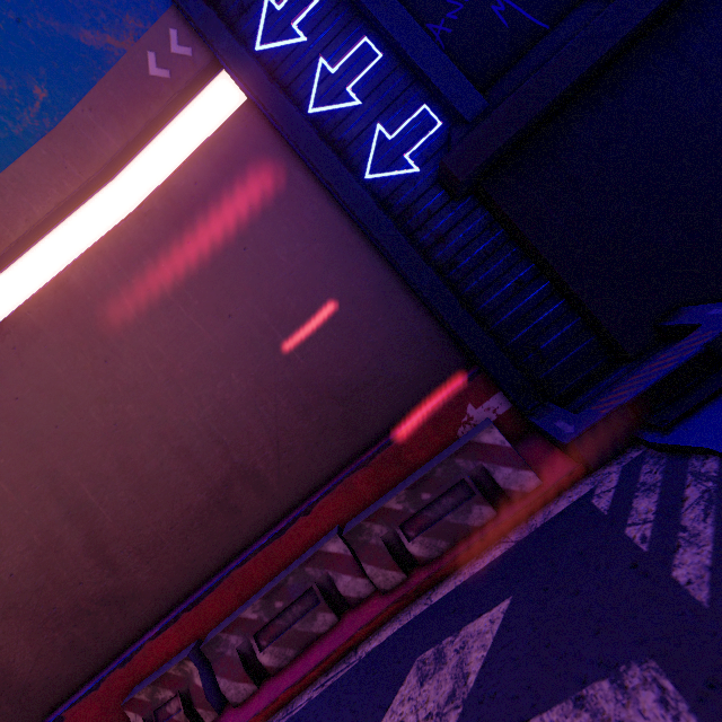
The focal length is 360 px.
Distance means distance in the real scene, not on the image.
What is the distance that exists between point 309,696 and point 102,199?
353 inches

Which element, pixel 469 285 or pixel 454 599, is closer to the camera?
pixel 454 599

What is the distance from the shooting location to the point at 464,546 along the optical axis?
4316mm

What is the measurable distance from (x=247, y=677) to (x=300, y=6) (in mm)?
10064

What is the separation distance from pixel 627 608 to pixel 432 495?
227 centimetres

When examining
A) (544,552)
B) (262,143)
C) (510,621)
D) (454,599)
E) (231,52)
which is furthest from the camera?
(262,143)

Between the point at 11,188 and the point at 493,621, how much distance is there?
32.0 feet

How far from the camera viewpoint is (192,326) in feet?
22.4

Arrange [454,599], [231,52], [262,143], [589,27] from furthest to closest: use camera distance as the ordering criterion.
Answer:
[262,143]
[231,52]
[589,27]
[454,599]

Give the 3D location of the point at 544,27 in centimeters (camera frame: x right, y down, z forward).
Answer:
(274, -498, 539)

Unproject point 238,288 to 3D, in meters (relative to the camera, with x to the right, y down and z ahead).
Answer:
(-2.29, -1.36, 6.76)

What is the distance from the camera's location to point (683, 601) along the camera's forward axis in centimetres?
235

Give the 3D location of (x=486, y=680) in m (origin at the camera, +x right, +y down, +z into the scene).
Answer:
(0.99, 2.52, 2.84)

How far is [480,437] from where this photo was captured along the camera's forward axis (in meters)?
4.49

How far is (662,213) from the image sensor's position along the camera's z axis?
494cm

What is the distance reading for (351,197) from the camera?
5.69 meters

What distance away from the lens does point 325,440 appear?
263 inches

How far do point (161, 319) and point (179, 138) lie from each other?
11.8 feet

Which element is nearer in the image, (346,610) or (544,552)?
(544,552)

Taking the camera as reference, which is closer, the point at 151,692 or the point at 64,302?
the point at 151,692

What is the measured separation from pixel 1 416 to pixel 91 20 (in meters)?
7.10

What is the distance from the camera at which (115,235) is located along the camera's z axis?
6867 millimetres

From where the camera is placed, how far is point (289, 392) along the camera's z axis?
6.72m
